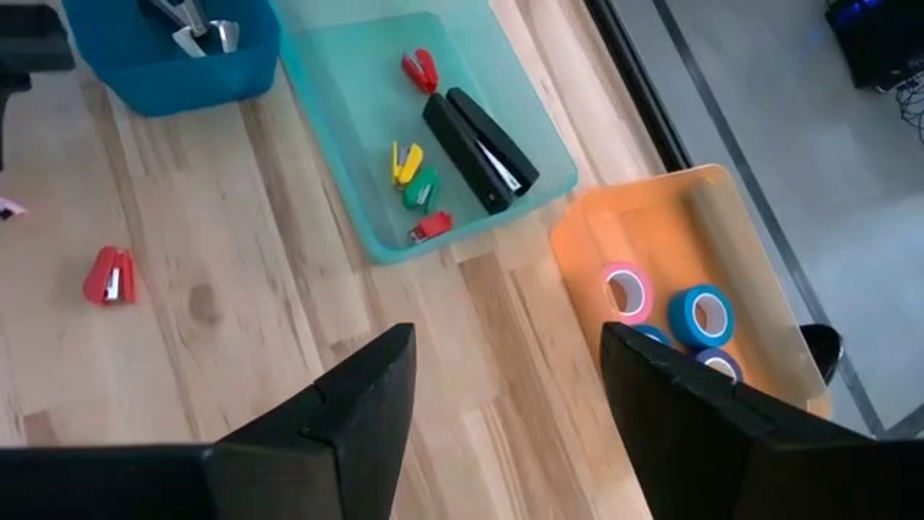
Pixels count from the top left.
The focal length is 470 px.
<question>open gripper how much for the black stapler at x=495, y=166?</question>
<answer>approximately 2.1 inches</answer>
<question>I'd like the real length of the black stapler at x=495, y=166, please.</question>
<answer>approximately 4.6 inches</answer>
<question>Quick one: depth of the blue bin at x=165, y=81?</question>
<answer>approximately 13.0 inches</answer>
<question>The orange tray and the black stapler at x=495, y=166: which one is nearer to the camera?</question>
<answer>the black stapler</answer>
